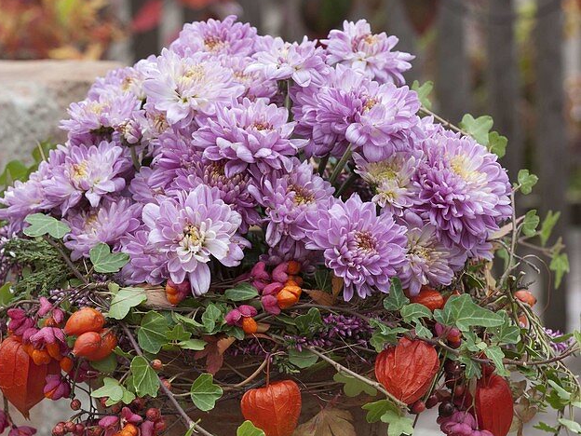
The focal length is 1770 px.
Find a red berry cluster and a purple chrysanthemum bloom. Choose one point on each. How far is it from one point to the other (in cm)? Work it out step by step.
Red berry cluster: at (121, 435), depth ≈ 110.4 cm
Purple chrysanthemum bloom: at (461, 191), depth ≈ 113.3 cm
Offset in the image plane ≈ 26.5 cm
Depth offset = 113.3 − 110.4 = 2.9 cm
Total distance = √(offset in the image plane² + depth offset²) = √(26.5² + 2.9²) = 26.7 cm
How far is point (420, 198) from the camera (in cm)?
114.1
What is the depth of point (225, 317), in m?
1.125
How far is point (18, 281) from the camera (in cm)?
120.5
